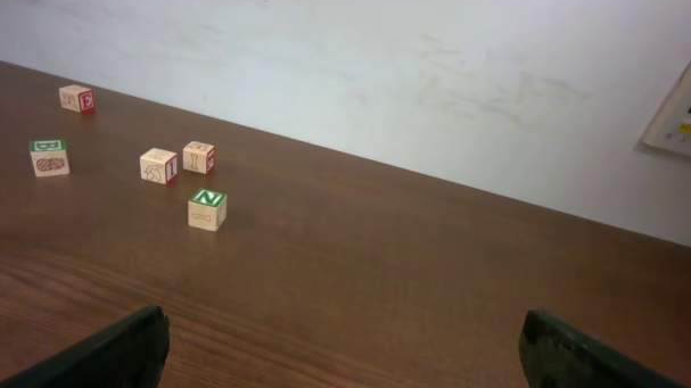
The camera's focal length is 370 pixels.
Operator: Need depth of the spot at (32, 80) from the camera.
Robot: ~62.2 cm.
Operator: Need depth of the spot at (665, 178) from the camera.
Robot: ~56.9 cm.
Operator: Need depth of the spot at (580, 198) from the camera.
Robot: ~60.7 cm.
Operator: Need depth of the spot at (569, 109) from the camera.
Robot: ~54.6 cm.
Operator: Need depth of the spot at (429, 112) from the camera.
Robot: ~58.4 cm.
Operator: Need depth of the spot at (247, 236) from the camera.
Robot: ~39.2 cm.
